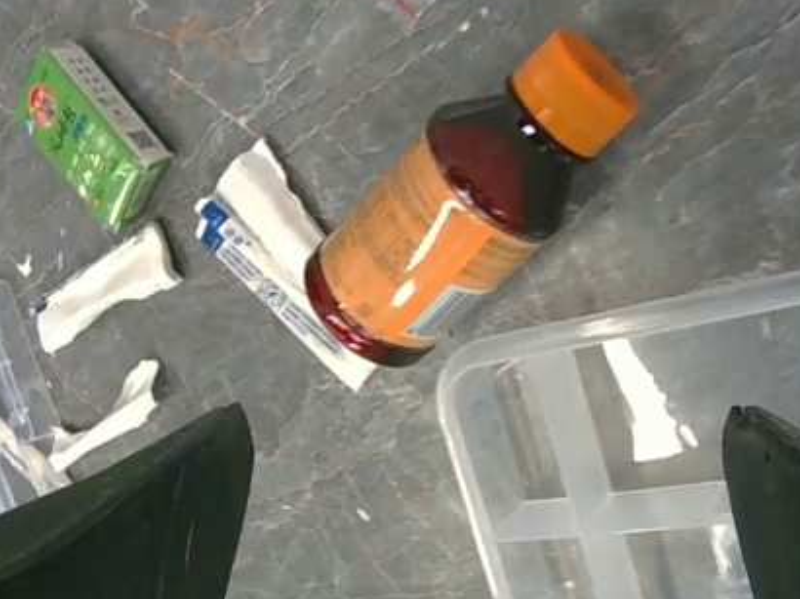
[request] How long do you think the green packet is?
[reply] 6.1 cm
